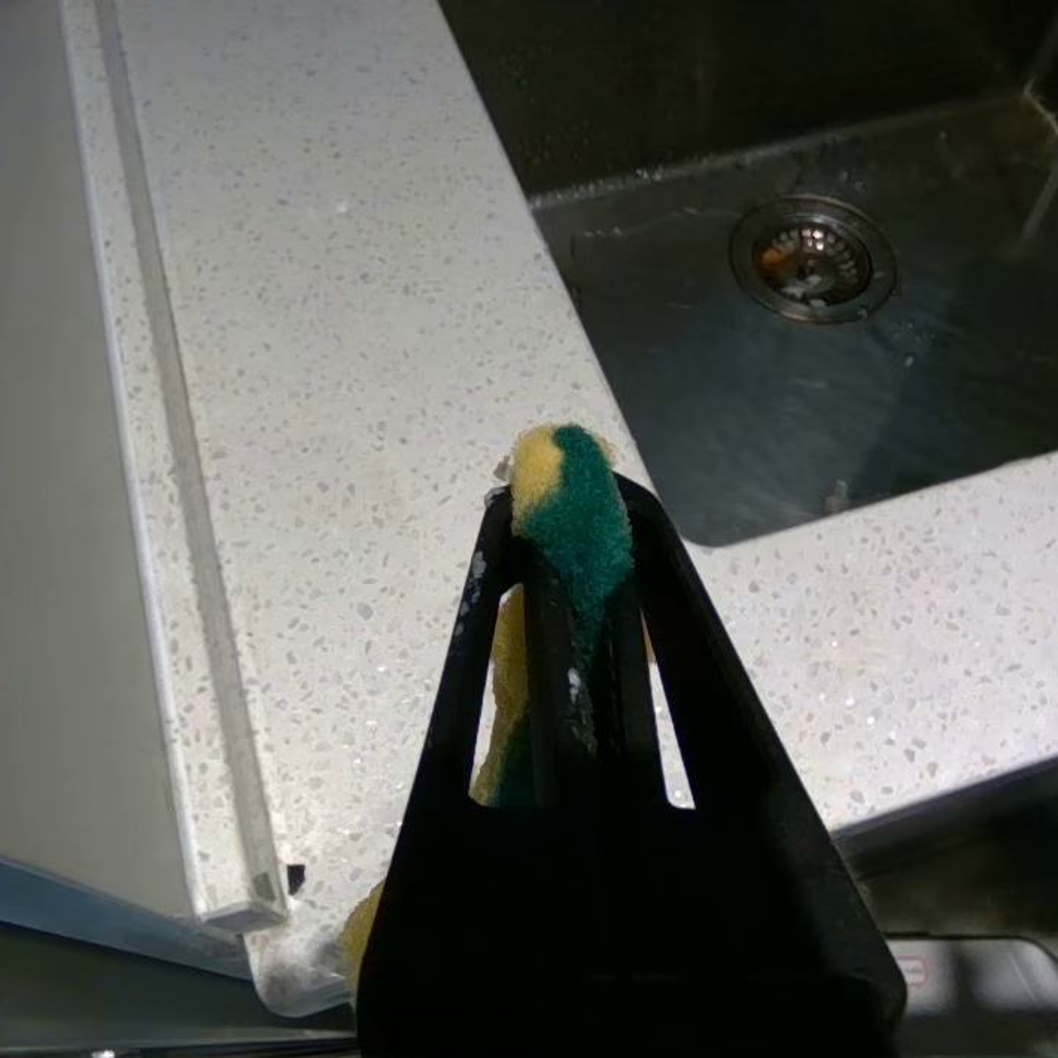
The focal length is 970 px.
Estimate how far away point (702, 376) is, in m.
0.65
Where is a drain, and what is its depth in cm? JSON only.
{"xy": [814, 263], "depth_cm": 69.8}
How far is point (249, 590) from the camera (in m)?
0.33
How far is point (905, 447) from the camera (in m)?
0.63
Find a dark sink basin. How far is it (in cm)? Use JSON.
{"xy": [780, 154], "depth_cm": 73.2}
